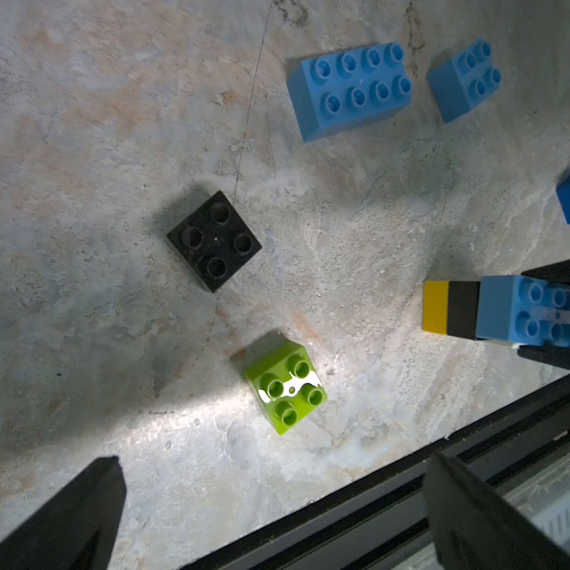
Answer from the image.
If a sheet were pulled sideways across the picture so it covered the long blue brick at column 349, row 90 before the yellow brick at column 435, row 288, which side would it come from, right or left? -> left
In a top-to-bottom list of what's in the photo, would the long blue brick at column 349, row 90 be placed ahead of the yellow brick at column 435, row 288? -> yes
A card covers exactly one half of the image, right or left. Which half must it be if the yellow brick at column 435, row 288 is hidden? -> right
